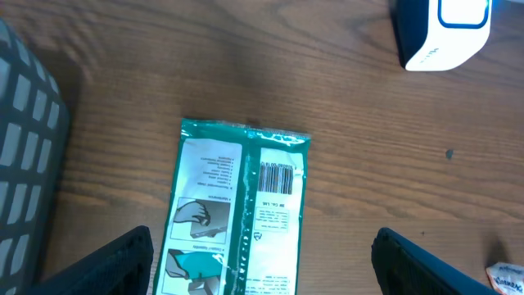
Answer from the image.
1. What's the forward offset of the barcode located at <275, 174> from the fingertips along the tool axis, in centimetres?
16.5
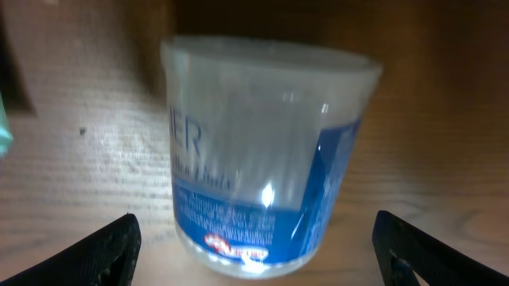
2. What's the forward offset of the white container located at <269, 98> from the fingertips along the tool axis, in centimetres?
1.3
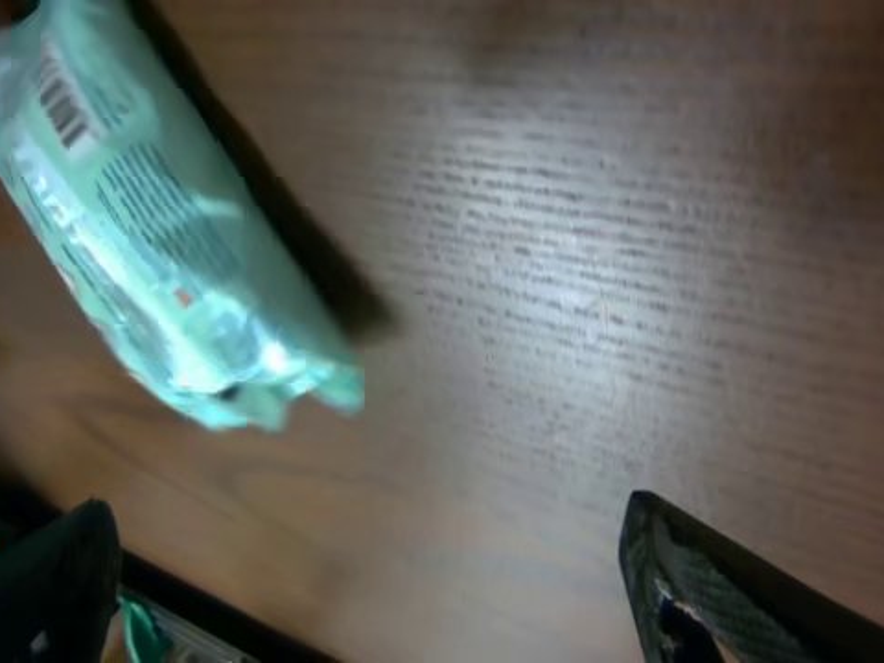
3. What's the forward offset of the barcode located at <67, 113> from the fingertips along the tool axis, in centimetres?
8.0
